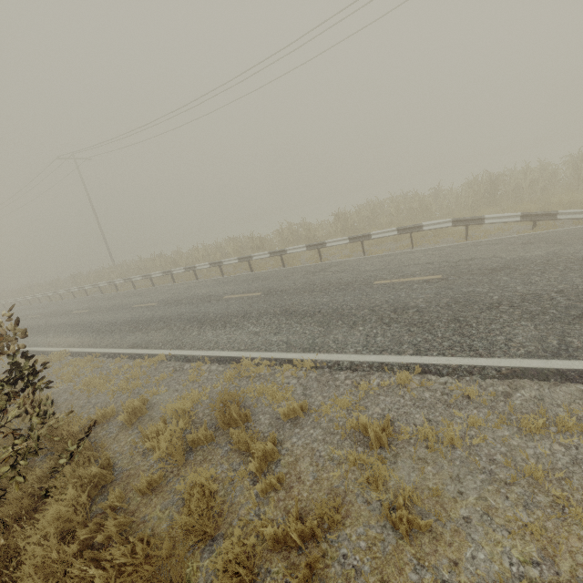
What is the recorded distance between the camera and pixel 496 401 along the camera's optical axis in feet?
13.0

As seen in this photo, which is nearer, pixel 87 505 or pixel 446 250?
pixel 87 505

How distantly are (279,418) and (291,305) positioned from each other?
167 inches

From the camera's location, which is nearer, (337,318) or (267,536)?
(267,536)

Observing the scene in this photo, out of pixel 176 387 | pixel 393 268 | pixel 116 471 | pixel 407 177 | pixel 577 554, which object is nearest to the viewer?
pixel 577 554

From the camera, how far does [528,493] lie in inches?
112

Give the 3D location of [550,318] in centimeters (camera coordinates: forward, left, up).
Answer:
(495, -440, -46)

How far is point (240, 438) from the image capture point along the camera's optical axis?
4.16 metres

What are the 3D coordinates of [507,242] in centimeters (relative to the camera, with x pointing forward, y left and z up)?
(900, -668, 150)

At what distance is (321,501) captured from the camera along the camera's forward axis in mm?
3312

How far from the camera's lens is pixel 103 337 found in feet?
35.8

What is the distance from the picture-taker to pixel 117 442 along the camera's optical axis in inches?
207

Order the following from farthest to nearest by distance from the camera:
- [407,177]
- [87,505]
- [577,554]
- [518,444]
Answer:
[407,177] → [87,505] → [518,444] → [577,554]

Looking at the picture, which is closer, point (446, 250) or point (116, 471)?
point (116, 471)

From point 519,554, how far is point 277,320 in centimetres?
615

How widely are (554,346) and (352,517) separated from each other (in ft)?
12.7

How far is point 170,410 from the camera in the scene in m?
4.96

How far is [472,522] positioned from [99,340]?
467 inches

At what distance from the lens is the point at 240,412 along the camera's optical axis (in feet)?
15.6

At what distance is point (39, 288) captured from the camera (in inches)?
1181

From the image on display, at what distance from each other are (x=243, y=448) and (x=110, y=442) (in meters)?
2.96

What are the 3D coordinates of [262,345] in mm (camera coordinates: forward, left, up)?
(6910, 680, -1285)

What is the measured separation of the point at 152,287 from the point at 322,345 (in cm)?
1578
